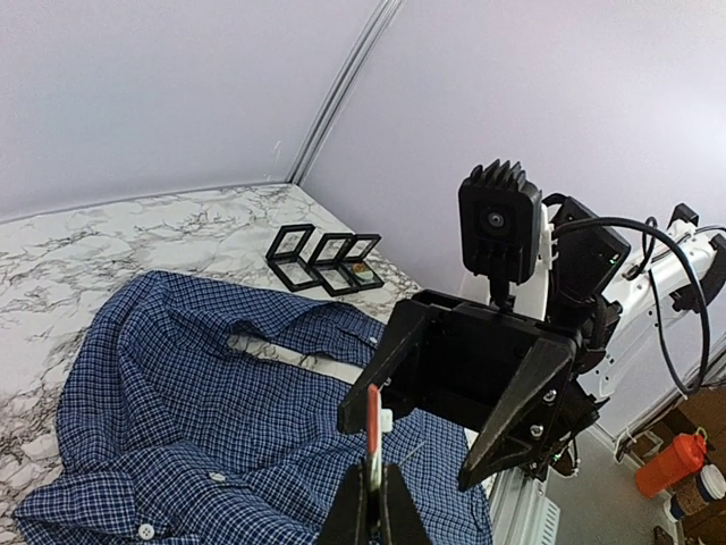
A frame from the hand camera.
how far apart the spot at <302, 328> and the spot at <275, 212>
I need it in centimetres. 32.6 centimetres
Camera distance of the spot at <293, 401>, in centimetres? 42.0 centimetres
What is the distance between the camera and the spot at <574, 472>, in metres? 0.553 metres
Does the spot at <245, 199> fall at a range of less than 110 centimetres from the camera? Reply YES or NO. YES
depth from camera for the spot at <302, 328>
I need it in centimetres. 51.4 centimetres
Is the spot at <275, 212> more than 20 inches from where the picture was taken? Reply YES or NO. YES
